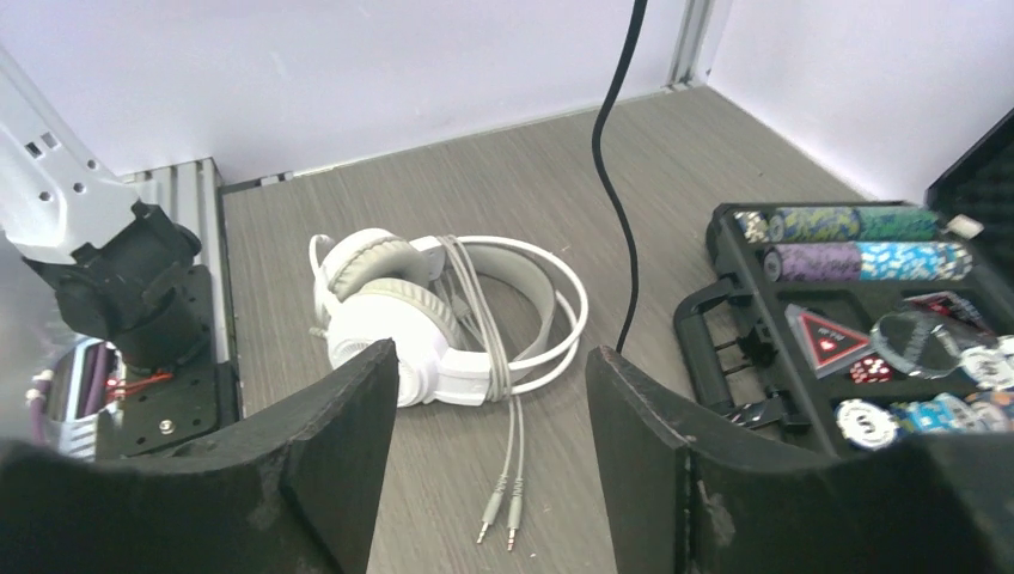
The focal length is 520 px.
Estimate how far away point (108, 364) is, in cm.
45.4
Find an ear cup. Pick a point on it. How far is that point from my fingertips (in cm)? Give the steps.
Where the fingertips would meet: at (490, 356), depth ≈ 14.9 cm
Ear cup: at (389, 286), depth ≈ 38.0 cm
Forward = object depth - fingertip depth = 38.0 - 14.9 = 23.1 cm
Right of the fingertips ≈ -7.9 cm
Down from the fingertips ≈ -2.3 cm
Straight-line distance = sqrt(forward^2 + right^2 + down^2) = sqrt(23.1^2 + (-7.9)^2 + (-2.3)^2) = 24.5 cm
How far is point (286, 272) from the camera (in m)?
0.528
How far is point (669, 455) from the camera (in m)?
0.077
